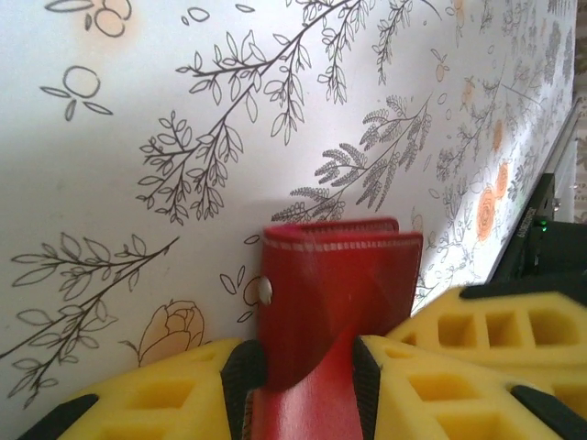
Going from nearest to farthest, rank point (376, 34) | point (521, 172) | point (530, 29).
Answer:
point (376, 34) < point (530, 29) < point (521, 172)

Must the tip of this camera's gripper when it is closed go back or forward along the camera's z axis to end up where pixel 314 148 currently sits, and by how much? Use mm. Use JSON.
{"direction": "forward", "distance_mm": 18}

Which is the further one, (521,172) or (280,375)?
(521,172)

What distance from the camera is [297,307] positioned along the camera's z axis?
96 millimetres

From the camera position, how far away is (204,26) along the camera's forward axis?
0.081 meters

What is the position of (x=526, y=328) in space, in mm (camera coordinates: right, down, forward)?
(62, 29, 96)

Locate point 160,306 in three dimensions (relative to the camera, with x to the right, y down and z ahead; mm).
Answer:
(-31, 19, 80)

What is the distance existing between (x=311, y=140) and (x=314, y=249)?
0.117 feet

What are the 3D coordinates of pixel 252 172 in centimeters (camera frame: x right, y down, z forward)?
(-1.2, -1.3, 9.5)

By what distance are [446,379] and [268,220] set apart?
0.058 metres

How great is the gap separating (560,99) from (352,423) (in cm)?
45.9

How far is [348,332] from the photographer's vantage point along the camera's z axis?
4.35 inches

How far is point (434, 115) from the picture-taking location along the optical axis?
17.2 cm

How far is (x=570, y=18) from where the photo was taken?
39.7 centimetres

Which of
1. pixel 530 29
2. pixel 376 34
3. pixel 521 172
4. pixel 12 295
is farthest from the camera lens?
pixel 521 172

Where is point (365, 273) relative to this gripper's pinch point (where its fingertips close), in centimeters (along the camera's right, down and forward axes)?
(2.0, -1.8, 1.7)

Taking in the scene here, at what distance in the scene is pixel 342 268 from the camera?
0.104m

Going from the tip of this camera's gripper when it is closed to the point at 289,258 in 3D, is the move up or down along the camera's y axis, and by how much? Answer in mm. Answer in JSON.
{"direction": "up", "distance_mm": 24}

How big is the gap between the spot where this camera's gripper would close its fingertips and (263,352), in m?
0.013

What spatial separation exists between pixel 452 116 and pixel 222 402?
0.179 meters

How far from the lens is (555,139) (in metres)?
0.413

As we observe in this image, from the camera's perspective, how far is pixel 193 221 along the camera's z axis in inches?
3.32

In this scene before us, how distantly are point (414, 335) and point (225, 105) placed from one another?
0.084 meters

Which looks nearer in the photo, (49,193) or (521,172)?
(49,193)

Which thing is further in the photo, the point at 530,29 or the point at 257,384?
the point at 530,29

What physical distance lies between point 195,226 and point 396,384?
55 mm

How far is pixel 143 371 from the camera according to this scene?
2.79 inches
